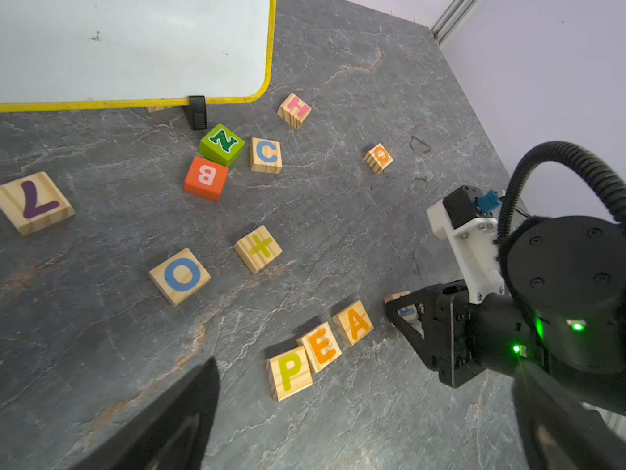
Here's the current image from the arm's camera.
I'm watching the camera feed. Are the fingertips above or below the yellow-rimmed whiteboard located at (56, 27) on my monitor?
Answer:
Below.
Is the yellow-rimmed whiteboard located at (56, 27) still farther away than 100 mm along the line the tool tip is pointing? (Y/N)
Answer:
Y.
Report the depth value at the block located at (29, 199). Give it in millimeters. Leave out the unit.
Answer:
204
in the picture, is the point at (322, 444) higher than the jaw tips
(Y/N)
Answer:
N.
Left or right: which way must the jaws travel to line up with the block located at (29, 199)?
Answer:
left
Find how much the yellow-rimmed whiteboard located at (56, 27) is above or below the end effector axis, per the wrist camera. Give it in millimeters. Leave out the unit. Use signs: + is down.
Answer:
-100
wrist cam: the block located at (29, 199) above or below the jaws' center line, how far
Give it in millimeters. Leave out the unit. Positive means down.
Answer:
-3
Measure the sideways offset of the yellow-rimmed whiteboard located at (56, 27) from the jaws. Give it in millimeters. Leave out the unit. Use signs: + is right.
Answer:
-206
